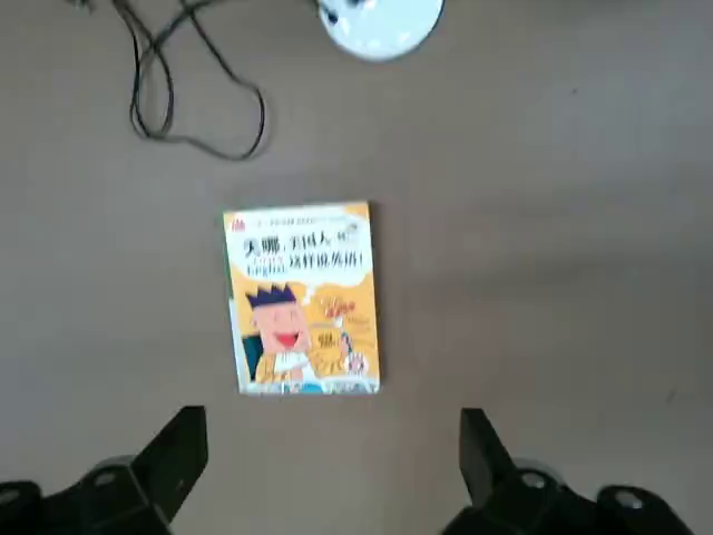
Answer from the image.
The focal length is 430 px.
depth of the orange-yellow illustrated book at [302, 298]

Close to 52.8 centimetres.

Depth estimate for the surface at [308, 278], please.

Close to 52.2 centimetres.

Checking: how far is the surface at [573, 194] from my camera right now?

Approximately 50.5 centimetres.

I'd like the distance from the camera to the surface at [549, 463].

The surface at [549, 463] sits about 57.6 centimetres away.

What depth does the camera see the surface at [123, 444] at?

Approximately 62.3 centimetres.

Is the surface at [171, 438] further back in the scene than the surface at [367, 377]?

No

